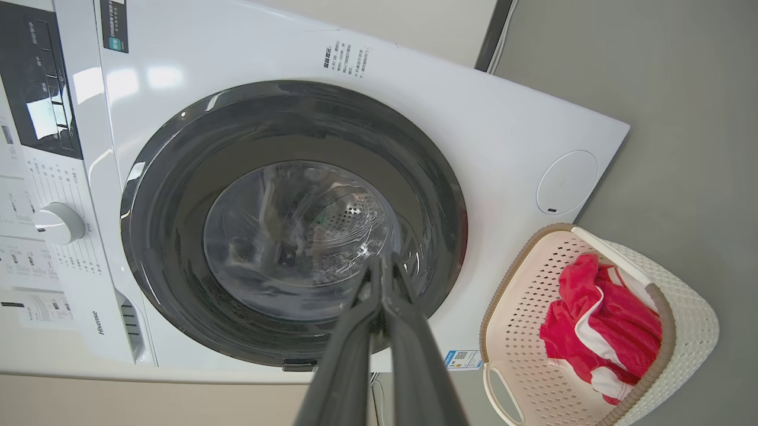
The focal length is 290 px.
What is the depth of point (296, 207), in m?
0.443
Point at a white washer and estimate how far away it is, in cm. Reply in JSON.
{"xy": [167, 86], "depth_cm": 30.9}
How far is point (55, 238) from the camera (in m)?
0.361
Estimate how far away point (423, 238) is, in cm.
43.9
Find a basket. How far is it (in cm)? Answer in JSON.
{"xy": [556, 400], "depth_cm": 44.5}
